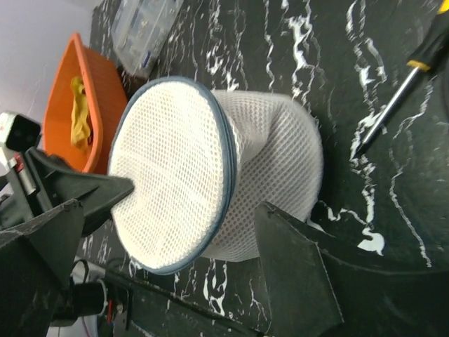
Q: Should the hand be moved left or right to match up with the yellow-handled screwdriver at pixel column 445, row 22? Use a full sentence.
A: Relative to the gripper, the yellow-handled screwdriver at pixel column 445, row 22 is on the right.
Q: In the direction the gripper is pointing, how far off is the yellow-handled screwdriver at pixel column 445, row 22 in cm? Roughly is fine. Use a full sentence.
A: Ignoring sideways offset, the yellow-handled screwdriver at pixel column 445, row 22 is ahead of the fingertips along the tool axis by 12 cm.
